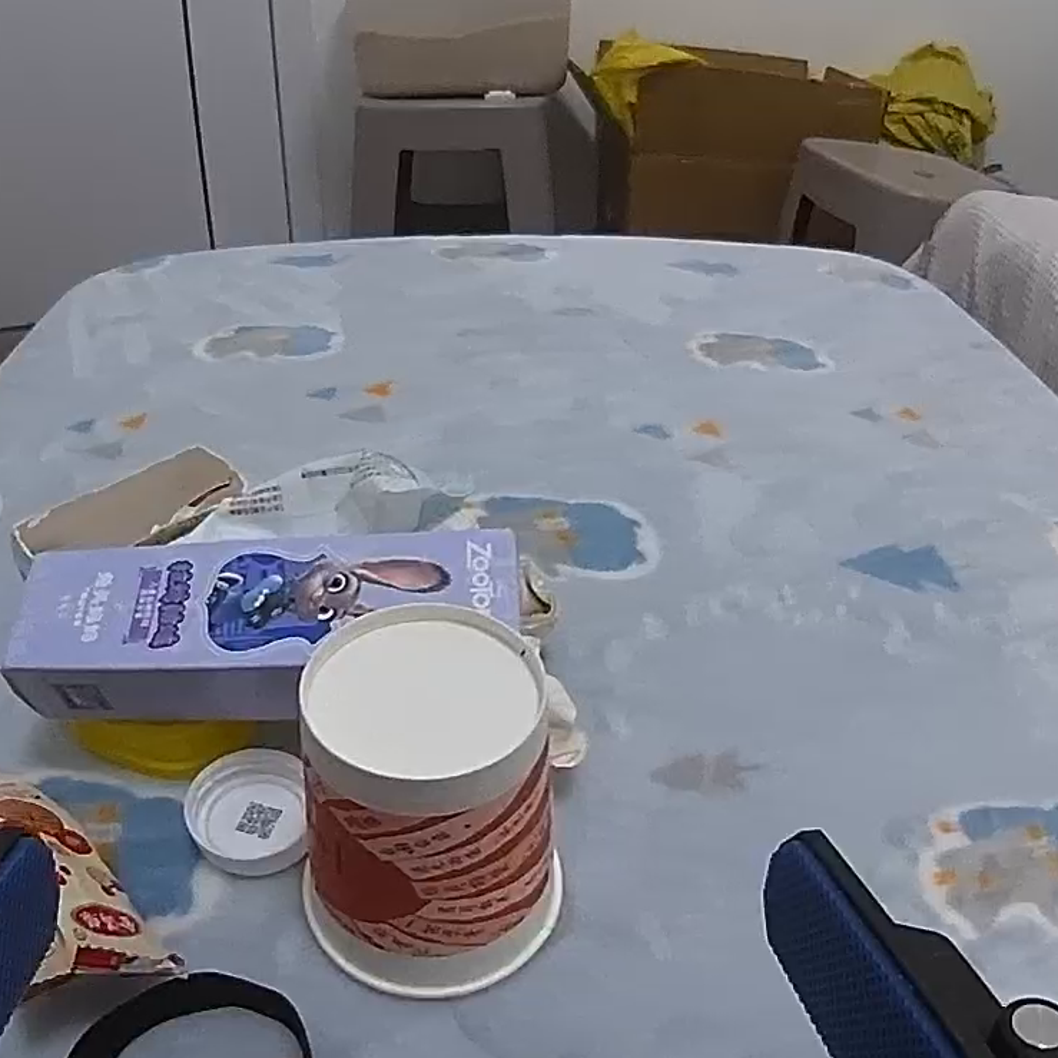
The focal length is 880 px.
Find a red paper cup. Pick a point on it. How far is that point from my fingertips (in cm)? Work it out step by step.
Where the fingertips would meet: at (422, 832), depth ≈ 12.9 cm
Red paper cup: at (433, 886), depth ≈ 18.3 cm
Ahead = object depth − fingertip depth = 18.3 − 12.9 = 5.4 cm
Right of the fingertips ≈ 0.3 cm
Down from the fingertips ≈ 2.8 cm
Straight-line distance = √(ahead² + right² + down²) = √(5.4² + 0.3² + 2.8²) = 6.1 cm
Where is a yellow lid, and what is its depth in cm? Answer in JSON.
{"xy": [171, 752], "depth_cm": 26.1}
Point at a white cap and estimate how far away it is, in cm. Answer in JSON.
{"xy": [242, 809], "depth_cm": 25.4}
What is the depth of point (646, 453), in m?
0.398
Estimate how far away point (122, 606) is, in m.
0.242
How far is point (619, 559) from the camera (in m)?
0.340
